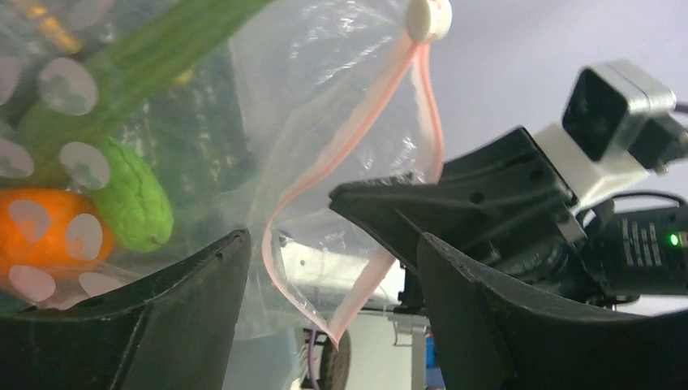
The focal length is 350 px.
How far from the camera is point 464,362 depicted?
95mm

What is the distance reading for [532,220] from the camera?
197mm

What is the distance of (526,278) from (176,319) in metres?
0.231

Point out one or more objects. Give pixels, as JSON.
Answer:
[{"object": "long green cucumber", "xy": [122, 65]}, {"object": "orange fruit", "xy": [49, 236]}, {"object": "zipper", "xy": [365, 122]}, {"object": "bag", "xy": [308, 88]}, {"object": "white slider", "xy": [428, 18]}]

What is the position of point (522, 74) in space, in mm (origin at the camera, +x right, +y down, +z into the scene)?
(292, -196, 550)

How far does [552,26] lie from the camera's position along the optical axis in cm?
51.5

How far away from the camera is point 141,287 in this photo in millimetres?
86

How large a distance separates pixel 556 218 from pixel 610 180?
38 millimetres

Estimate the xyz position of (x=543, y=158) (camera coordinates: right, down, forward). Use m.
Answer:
(0.118, -0.023, 0.200)

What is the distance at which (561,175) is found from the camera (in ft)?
0.671

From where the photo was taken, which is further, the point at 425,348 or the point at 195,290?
the point at 425,348

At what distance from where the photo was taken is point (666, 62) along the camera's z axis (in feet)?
1.605

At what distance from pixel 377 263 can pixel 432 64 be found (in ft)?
1.507

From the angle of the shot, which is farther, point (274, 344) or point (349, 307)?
point (274, 344)

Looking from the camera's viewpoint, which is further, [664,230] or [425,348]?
[425,348]

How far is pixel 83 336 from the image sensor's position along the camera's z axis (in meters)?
0.052

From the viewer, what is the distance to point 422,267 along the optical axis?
0.463 ft

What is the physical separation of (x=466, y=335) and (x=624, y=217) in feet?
0.658
